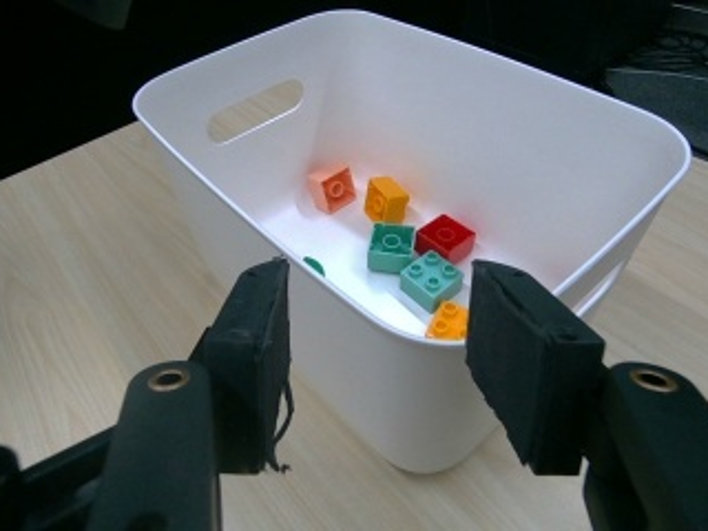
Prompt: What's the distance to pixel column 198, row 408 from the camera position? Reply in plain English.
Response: 61 mm or so.

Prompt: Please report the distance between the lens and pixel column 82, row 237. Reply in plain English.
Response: Roughly 413 mm from the viewpoint.

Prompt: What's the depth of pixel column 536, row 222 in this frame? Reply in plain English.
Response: Close to 314 mm.

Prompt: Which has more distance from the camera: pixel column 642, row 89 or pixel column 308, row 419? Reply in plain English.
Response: Pixel column 642, row 89 sits farther back.

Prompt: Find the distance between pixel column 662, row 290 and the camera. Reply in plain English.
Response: Around 346 mm.

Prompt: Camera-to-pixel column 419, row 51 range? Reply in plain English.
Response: Close to 311 mm.

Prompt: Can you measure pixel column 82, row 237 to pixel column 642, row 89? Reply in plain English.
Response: ~1893 mm

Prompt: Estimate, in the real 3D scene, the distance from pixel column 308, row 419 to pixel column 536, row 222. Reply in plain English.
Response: Just about 191 mm.

